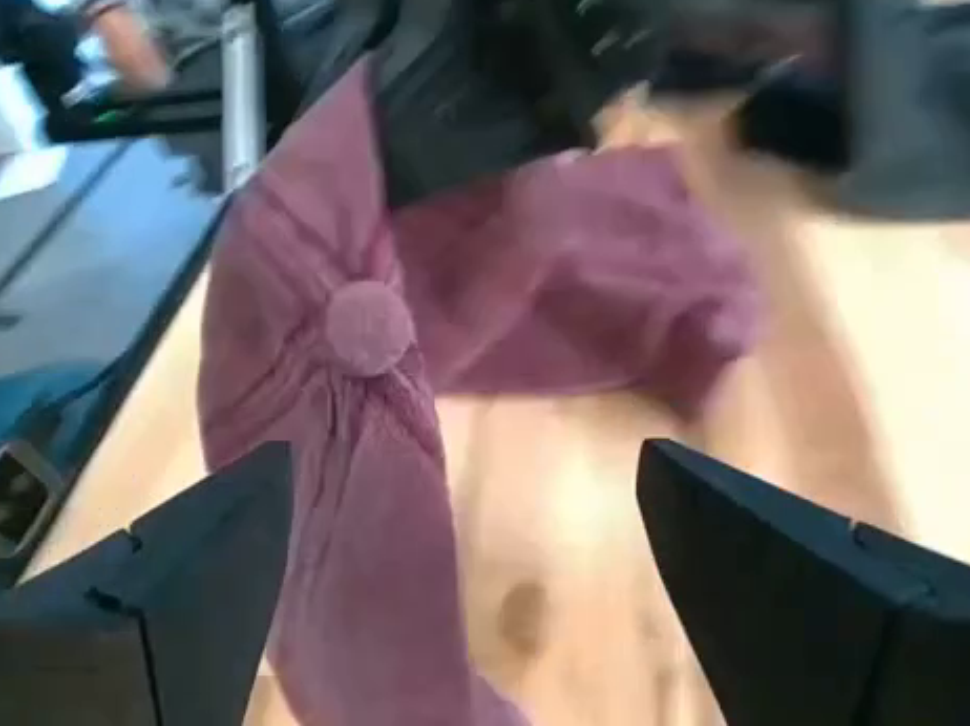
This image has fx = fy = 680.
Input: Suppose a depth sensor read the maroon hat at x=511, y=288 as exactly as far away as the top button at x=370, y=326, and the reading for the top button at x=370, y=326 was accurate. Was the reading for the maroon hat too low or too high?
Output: too low
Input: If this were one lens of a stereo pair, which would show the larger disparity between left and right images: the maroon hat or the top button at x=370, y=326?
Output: the top button
